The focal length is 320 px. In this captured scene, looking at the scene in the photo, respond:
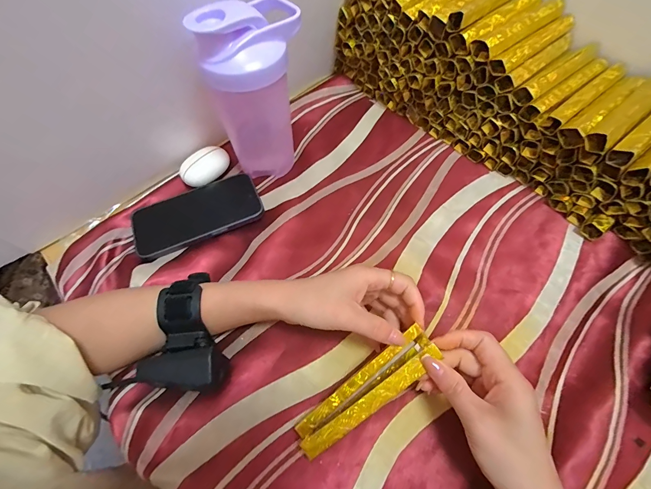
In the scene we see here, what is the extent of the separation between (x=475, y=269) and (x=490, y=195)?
106 mm

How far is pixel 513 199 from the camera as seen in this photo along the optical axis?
0.384m

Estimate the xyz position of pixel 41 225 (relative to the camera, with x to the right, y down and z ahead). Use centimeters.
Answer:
(-31.0, -2.1, 35.0)

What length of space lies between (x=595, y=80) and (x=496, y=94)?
0.354 feet

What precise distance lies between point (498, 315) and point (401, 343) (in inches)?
4.91

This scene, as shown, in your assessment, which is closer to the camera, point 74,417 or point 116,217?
point 74,417

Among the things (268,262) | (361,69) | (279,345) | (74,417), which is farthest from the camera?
(361,69)

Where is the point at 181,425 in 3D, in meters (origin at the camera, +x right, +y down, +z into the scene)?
(-0.123, 0.154, 0.272)

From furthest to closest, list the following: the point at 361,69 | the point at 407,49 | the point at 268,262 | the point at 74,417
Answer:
the point at 361,69, the point at 407,49, the point at 268,262, the point at 74,417

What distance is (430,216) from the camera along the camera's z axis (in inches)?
14.86

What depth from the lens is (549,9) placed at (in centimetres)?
35.8

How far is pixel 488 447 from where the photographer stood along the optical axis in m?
0.213

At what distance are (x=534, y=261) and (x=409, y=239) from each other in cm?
13.4

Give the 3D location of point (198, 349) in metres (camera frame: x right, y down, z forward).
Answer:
(-0.107, 0.088, 0.270)

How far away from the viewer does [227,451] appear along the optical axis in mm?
266

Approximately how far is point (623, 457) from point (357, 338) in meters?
0.224

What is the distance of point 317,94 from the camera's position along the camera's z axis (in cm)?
47.5

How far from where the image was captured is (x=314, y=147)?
17.06 inches

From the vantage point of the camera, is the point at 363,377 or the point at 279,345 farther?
the point at 279,345

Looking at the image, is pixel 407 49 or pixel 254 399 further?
pixel 407 49

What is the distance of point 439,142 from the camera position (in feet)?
1.427

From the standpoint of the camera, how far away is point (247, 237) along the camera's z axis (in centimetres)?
36.2

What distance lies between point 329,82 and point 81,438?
50.8 cm
